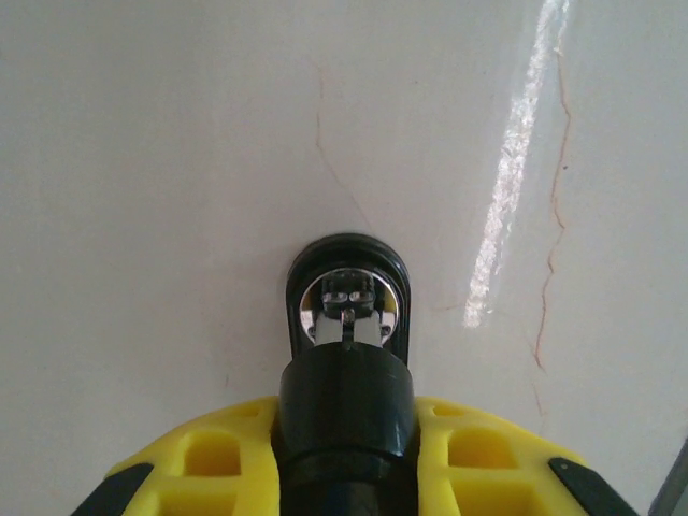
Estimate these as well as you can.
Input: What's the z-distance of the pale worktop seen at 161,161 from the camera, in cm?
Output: Around 11.4 centimeters.
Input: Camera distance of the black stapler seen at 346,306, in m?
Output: Around 0.113 meters.
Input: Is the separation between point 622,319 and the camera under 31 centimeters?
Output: Yes.
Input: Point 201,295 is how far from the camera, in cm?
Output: Around 12.8 centimeters.
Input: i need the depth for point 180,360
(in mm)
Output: Around 136 millimeters.
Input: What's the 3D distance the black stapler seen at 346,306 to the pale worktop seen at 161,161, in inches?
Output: Around 2.5 inches.
